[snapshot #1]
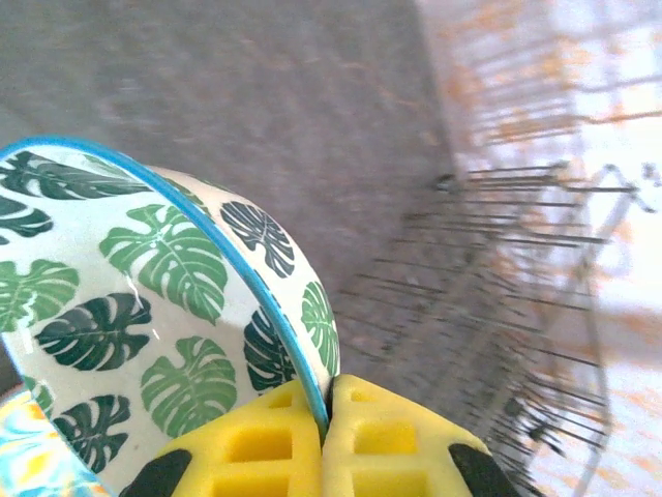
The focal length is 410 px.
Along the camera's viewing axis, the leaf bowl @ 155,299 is 5.8 inches out.
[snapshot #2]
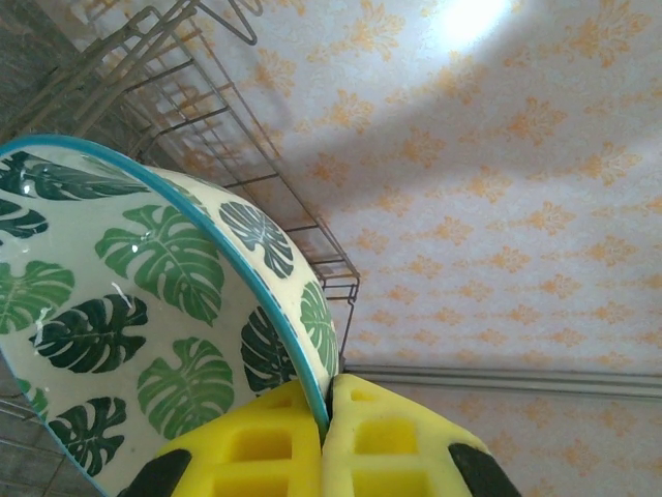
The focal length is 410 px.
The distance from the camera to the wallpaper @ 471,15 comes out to 14.1 inches.
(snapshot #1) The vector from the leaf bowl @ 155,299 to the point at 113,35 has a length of 10.5 inches.
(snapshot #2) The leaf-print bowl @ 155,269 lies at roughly 5.5 inches from the camera.
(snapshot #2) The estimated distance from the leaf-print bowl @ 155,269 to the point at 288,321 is 3.2 inches.
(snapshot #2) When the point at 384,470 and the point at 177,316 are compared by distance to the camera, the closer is the point at 384,470.
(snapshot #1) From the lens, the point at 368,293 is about 20.2 inches away.
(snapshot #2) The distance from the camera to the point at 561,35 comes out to 13.8 inches.
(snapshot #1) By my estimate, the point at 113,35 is 12.2 inches from the camera.
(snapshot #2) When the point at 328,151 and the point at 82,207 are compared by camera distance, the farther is the point at 328,151.
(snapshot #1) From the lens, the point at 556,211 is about 21.4 inches away.
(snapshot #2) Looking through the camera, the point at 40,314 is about 5.3 inches away.
